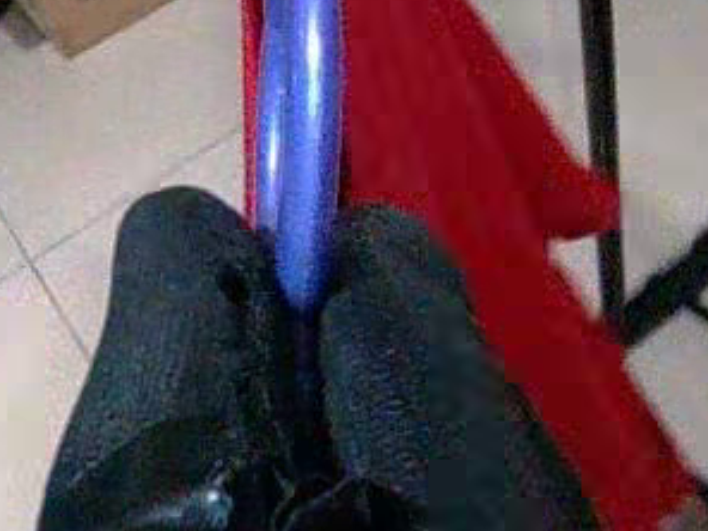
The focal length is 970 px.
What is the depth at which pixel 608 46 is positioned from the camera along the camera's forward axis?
2.502 ft

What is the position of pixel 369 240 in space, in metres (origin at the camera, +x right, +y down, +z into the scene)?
(0.001, -0.002, 0.084)

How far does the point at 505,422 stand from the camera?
71 mm

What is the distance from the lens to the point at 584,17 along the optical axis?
75.9 cm

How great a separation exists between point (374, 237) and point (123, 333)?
0.078 feet

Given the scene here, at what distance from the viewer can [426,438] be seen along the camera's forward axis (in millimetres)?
67

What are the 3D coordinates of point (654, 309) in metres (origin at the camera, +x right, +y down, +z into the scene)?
(0.280, 0.037, 0.989)

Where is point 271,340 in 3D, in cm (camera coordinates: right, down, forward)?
(-0.6, 0.6, 7.4)

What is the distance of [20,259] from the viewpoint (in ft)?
4.406

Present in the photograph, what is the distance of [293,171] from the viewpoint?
8.3 centimetres

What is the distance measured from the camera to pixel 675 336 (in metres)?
0.989

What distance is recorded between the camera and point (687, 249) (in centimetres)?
101.6

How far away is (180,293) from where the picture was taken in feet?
0.242

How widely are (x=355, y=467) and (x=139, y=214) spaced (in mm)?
32
